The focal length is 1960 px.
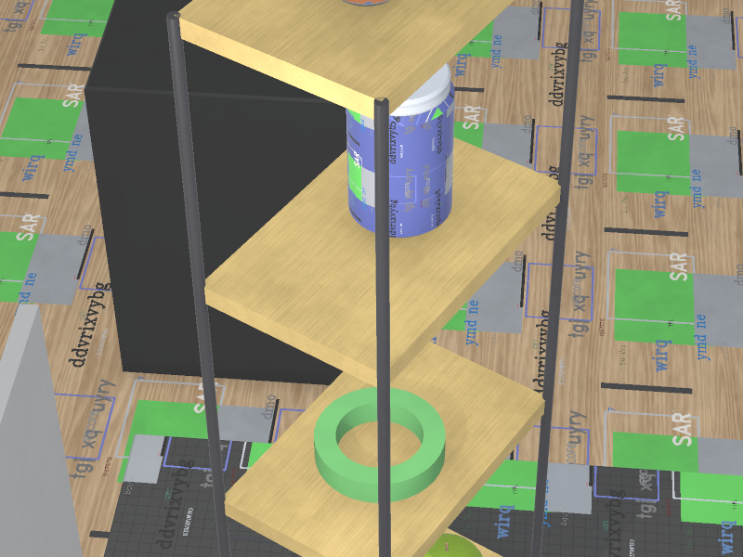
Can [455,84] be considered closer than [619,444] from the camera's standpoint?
No

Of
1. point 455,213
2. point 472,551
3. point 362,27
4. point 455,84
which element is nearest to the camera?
point 362,27

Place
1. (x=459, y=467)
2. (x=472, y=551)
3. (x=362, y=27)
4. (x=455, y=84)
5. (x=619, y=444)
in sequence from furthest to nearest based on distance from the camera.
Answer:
(x=455, y=84) > (x=619, y=444) > (x=472, y=551) > (x=459, y=467) > (x=362, y=27)

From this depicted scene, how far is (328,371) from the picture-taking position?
3300mm

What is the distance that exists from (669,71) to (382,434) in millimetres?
2618

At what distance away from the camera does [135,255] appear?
3.161m

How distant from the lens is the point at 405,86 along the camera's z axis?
1277 mm

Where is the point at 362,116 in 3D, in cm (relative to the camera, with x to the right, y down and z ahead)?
(-0.7, -12.1, 146.1)

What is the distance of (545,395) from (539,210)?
9.66 inches

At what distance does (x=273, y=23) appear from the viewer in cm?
132.0

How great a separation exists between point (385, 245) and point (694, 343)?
2132 mm

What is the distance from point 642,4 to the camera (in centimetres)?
413.2

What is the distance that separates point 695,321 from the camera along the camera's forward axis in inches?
135.11

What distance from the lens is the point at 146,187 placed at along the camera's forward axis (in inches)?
120.37

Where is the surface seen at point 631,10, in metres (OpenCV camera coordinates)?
(0.545, -0.563, 4.115)

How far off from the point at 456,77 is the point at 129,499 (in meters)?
2.074

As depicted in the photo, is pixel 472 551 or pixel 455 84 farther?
pixel 455 84

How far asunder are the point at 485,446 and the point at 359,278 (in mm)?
278

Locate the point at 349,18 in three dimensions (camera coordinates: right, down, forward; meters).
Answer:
(-0.015, -0.176, 1.324)

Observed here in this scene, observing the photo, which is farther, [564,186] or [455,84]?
[455,84]

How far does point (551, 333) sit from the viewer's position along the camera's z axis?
1.694 meters

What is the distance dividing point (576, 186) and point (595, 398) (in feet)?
1.812

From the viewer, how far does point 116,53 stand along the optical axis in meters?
2.997
